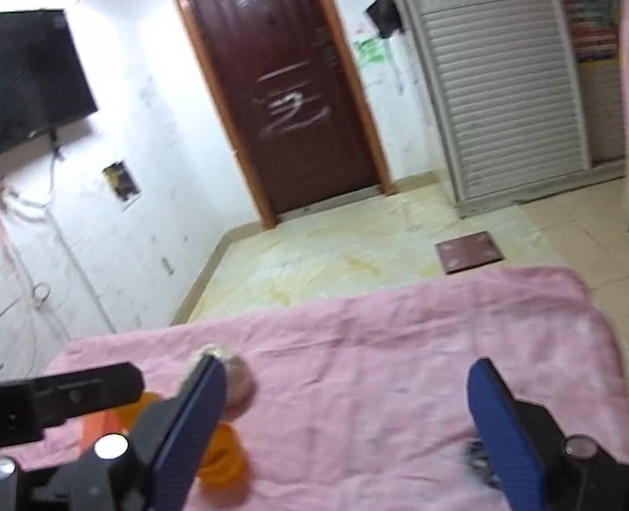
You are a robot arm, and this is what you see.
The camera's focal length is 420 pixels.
The camera depth at pixel (57, 241) is 1.36m.
Pixel (360, 206) is at a depth of 2.61m.
The distance from the camera to pixel (270, 243) is 2.60m.
The distance from the camera to pixel (72, 261) is 1.41m.
The distance between the lens and pixel (536, 369) is 0.22m.
A string stretched from pixel (270, 243) to pixel (360, 206) would measure 0.61m.
Along the camera's viewing axis, pixel (609, 232) is 1.46m out.
